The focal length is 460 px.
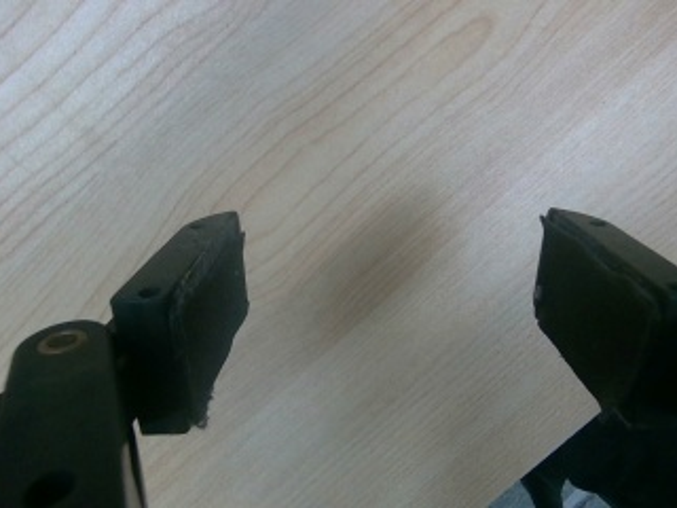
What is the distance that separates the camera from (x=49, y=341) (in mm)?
74

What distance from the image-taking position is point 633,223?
14.8cm

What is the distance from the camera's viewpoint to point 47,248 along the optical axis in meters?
0.151

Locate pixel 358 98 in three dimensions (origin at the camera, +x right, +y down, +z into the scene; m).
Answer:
(0.006, -0.048, 0.142)

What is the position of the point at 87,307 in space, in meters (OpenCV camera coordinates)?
(-0.082, 0.018, 0.154)

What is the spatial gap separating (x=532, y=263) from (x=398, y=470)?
8.7 centimetres

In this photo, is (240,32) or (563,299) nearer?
(563,299)

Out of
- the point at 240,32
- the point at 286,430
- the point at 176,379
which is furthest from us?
the point at 286,430

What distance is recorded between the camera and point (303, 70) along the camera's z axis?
0.141m

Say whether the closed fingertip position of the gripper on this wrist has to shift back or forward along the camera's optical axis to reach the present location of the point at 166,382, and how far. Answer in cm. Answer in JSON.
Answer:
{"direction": "back", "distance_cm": 3.2}

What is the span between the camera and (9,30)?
140mm

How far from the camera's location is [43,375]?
6.6 cm

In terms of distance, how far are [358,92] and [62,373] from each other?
0.111 m

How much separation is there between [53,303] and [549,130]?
170mm

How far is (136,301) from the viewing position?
0.234 ft

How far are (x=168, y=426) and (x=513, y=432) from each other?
127 mm

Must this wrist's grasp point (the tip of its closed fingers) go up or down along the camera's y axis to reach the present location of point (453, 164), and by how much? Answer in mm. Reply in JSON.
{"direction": "up", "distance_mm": 24}

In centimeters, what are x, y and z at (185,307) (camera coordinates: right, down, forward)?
(-2.5, 0.9, 7.5)

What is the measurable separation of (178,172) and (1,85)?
2.27 inches

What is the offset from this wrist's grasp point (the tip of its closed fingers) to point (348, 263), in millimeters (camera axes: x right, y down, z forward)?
(-7, 8, 43)

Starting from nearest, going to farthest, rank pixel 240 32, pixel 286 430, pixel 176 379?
pixel 176 379 → pixel 240 32 → pixel 286 430

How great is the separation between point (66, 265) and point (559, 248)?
0.146 meters

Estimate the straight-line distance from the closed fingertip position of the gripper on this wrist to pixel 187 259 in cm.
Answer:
4.4

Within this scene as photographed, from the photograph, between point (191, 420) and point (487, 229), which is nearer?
point (191, 420)

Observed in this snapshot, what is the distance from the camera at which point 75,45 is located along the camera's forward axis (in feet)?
0.462

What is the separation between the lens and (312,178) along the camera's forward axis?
0.147 m

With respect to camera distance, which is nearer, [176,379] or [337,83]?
[176,379]
